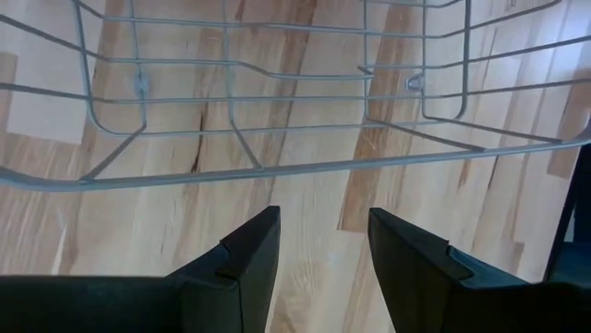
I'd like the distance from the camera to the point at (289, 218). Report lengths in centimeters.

Around 27.4 centimeters.

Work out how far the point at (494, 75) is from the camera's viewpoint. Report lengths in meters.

Around 0.322 meters.

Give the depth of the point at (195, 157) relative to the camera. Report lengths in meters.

Around 0.242 meters.

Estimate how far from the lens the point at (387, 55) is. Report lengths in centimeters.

Around 28.1 centimeters.

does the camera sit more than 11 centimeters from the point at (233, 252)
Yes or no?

No.

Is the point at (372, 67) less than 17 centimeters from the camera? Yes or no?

No.

